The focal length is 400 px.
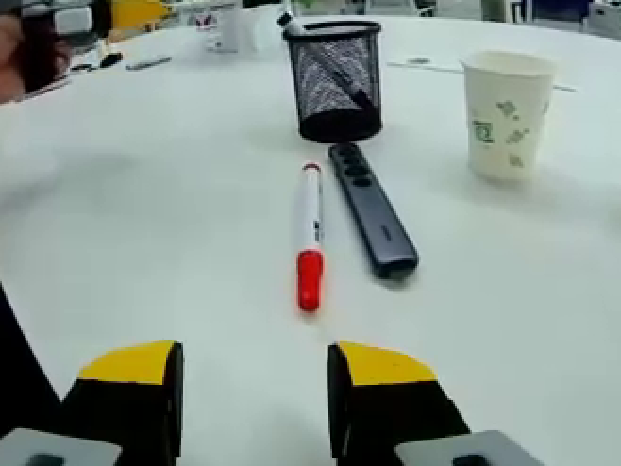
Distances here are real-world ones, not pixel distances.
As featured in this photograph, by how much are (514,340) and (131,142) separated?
408mm

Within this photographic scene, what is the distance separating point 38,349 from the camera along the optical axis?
17.0 centimetres

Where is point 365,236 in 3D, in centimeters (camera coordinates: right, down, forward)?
(3.0, 0.3, 22.1)

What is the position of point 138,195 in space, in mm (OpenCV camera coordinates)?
(-138, -28, 301)

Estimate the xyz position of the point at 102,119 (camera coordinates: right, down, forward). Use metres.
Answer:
(-0.295, -0.157, 0.497)

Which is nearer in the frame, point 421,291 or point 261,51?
point 421,291

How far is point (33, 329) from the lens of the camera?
18.1 centimetres

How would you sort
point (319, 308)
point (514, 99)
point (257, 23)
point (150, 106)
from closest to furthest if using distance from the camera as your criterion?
point (319, 308) → point (514, 99) → point (150, 106) → point (257, 23)

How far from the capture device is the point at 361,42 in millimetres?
301

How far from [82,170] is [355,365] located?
0.362 meters

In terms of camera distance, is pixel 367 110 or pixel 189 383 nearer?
pixel 189 383

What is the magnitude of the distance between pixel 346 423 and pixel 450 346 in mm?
101

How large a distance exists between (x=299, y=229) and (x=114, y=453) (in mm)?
199

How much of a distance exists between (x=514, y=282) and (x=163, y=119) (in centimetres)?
43.0

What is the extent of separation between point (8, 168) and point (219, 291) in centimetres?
37.3

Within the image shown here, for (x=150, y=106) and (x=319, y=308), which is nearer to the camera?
(x=319, y=308)

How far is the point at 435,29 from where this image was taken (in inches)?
32.26

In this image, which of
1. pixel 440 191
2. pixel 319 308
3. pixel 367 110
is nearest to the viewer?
pixel 319 308

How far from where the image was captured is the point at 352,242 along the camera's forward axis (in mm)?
235

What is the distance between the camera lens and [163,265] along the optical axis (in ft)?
0.753

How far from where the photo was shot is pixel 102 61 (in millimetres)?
934

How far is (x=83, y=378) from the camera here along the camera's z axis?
3.18 inches

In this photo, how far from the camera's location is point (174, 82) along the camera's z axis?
62.5 centimetres
